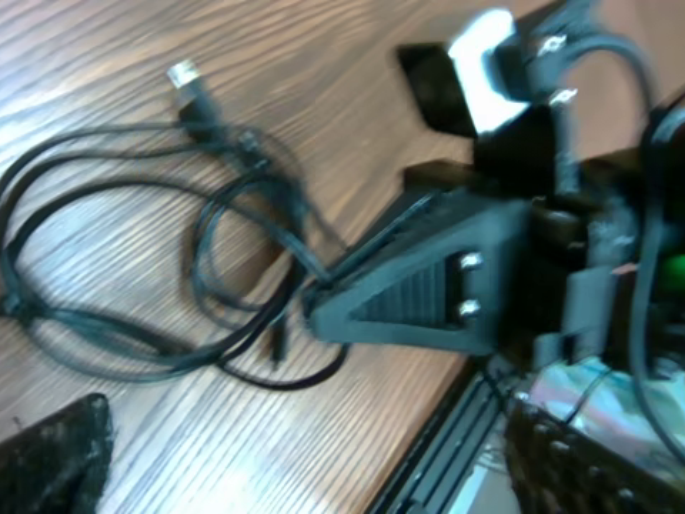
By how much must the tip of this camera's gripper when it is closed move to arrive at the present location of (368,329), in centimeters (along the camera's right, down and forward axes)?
(1.6, -0.7, 7.9)

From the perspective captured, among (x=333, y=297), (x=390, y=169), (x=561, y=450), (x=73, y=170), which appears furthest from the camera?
(x=390, y=169)

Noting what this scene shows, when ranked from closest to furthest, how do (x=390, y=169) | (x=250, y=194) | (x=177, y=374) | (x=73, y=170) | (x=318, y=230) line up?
(x=73, y=170)
(x=177, y=374)
(x=250, y=194)
(x=318, y=230)
(x=390, y=169)

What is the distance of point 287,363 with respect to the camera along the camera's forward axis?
0.333 m

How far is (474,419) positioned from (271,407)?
0.204m

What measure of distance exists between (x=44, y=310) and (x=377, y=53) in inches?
12.74

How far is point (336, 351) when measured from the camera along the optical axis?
35.9cm

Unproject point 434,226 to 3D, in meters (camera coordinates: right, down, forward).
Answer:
(0.033, -0.011, 0.173)

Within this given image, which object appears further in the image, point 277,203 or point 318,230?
point 318,230

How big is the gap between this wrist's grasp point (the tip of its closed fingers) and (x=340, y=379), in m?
0.273

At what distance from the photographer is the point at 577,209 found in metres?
0.166

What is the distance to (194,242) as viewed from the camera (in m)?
0.295

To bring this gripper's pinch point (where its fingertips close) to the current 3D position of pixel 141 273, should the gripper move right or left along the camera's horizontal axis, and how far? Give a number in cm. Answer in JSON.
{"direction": "left", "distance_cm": 11.5}

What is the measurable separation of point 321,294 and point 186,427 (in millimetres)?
173

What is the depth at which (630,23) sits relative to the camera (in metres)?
0.730

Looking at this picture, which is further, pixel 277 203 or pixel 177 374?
pixel 277 203

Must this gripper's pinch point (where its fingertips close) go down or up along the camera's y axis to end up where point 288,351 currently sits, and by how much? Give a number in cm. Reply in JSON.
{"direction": "down", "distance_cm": 3.5}

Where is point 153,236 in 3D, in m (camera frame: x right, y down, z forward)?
(-0.117, -0.013, 0.280)

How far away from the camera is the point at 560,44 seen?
15.7cm

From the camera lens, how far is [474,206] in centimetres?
17.2

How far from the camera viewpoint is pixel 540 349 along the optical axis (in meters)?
0.174

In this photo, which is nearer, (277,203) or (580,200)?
(580,200)

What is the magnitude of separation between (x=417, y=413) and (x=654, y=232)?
0.885 feet

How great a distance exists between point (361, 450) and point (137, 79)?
31.3 cm

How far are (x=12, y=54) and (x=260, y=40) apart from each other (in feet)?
0.520

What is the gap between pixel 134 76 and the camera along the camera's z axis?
0.909ft

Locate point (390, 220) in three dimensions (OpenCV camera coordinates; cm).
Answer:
(1.9, -1.5, 18.9)
